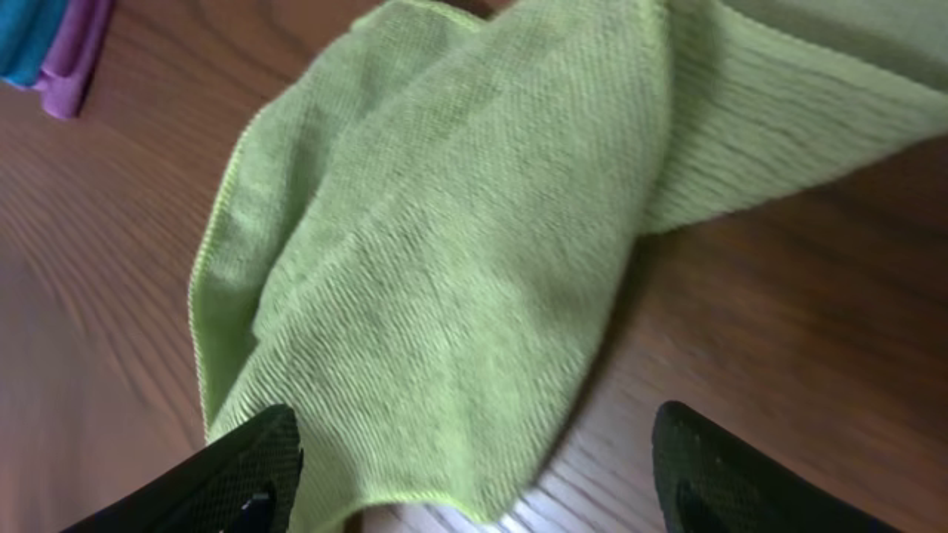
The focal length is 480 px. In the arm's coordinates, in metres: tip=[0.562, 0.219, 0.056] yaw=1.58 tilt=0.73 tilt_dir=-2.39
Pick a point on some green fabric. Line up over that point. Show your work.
Green fabric: at (452, 178)
Spot straight below the gripper: (558, 401)
Gap right in the picture ≈ -0.018 m
Gap up in the picture ≈ 0.060 m
Picture right, in the arm's axes = (cos(yaw), sin(yaw)) = (cos(1.58), sin(1.58)) = (-0.009, 1.000)
Picture up, in the arm's axes = (-sin(yaw), cos(yaw)) = (-1.000, -0.009)
Move = gap right × picture right + gap up × picture up = -0.018 × (-0.009, 1.000) + 0.060 × (-1.000, -0.009) = (-0.060, -0.019) m
New position = tip + move = (0.562, 0.219) + (-0.060, -0.019) = (0.502, 0.200) m
Length of the move = √((-0.060)² + (-0.019)²) = 0.063 m
Lined up to begin with (within 0.02 m)? 0.063 ≥ 0.02, so no
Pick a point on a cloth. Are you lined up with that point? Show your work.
Cloth: at (27, 59)
Spot straight below the gripper: (558, 401)
Gap right in the picture ≈ -0.363 m
Gap up in the picture ≈ 0.189 m
Picture right, in the arm's axes = (cos(yaw), sin(yaw)) = (cos(1.58), sin(1.58)) = (-0.009, 1.000)
Picture up, in the arm's axes = (-sin(yaw), cos(yaw)) = (-1.000, -0.009)
Move = gap right × picture right + gap up × picture up = -0.363 × (-0.009, 1.000) + 0.189 × (-1.000, -0.009) = (-0.186, -0.365) m
New position = tip + move = (0.562, 0.219) + (-0.186, -0.365) = (0.376, -0.146) m
Length of the move = √((-0.186)² + (-0.365)²) = 0.410 m
Lined up (within 0.02 m)? 0.410 ≥ 0.02, so no
